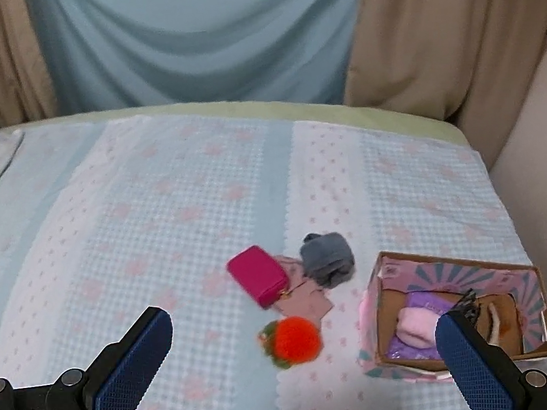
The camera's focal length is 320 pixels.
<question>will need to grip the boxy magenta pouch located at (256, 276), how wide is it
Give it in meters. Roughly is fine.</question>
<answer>Around 0.10 meters across.</answer>
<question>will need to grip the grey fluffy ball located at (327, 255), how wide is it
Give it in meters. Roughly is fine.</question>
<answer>Around 0.09 meters across.</answer>
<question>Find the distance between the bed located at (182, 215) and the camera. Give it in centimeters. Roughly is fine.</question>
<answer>62 centimeters from the camera.</answer>
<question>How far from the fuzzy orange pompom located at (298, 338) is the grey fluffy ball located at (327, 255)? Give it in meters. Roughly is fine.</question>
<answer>I'd say 0.14 meters.</answer>
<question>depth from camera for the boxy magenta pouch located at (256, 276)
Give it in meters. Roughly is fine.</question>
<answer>0.51 meters.</answer>
